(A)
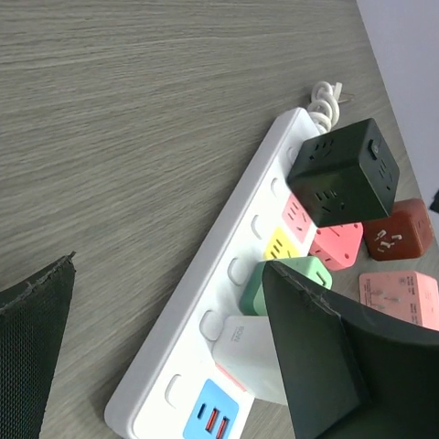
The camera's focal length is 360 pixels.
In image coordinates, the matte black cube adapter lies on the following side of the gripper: right.
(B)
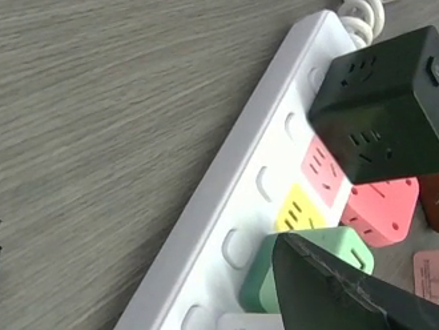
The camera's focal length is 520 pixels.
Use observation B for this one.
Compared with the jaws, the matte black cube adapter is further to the right in the image.
